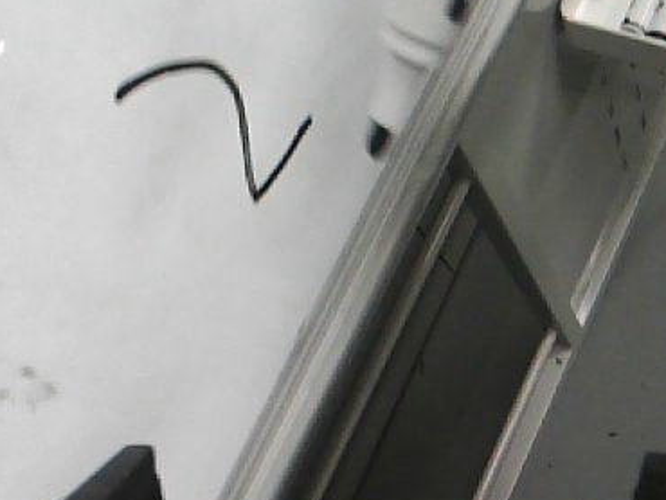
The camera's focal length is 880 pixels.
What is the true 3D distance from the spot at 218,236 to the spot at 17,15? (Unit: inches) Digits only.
3.5
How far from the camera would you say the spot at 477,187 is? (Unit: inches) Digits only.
17.9
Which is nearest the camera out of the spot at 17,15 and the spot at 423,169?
spot at 17,15
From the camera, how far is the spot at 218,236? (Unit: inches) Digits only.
11.8
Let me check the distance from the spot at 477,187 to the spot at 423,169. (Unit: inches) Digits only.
5.1
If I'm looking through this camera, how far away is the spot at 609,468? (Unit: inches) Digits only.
41.5
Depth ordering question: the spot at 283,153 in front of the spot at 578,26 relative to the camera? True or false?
True.
